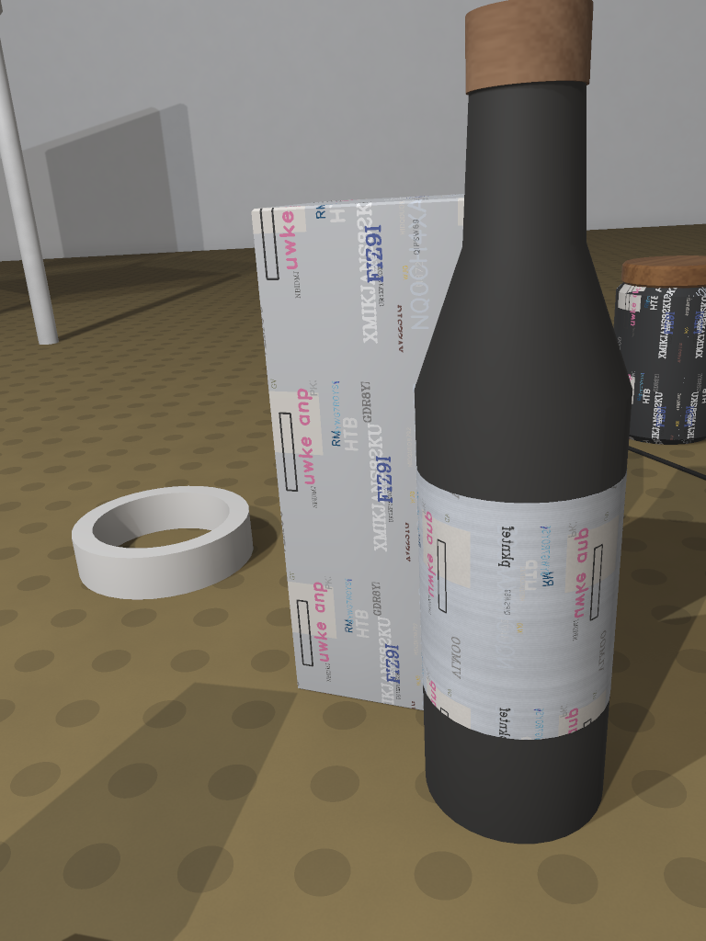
Estimate depth: the bottle at (521,451).
[1] 10.2cm [2] 19.1cm
Answer: 2
What's the distance from my viewpoint to the jar at (665,346)?
[1] 53.9cm [2] 36.7cm [3] 25.0cm [4] 17.0cm
Answer: 1
How far away from the viewer does the point at (453,368) sit?
[1] 6.6cm [2] 11.4cm [3] 19.7cm
Answer: 3
How far would I have to move to get from the jar at (665,346) to the bottle at (521,451) in a straight line?
[1] 39.9cm [2] 23.4cm
Answer: 1
If I'm looking through this camera, how far away is the point at (486,68)?
[1] 38.2cm [2] 81.8cm [3] 17.9cm
Answer: 3
depth check: the box at (352,425) beyond the point at (226,206)?
[1] No [2] Yes
Answer: 1
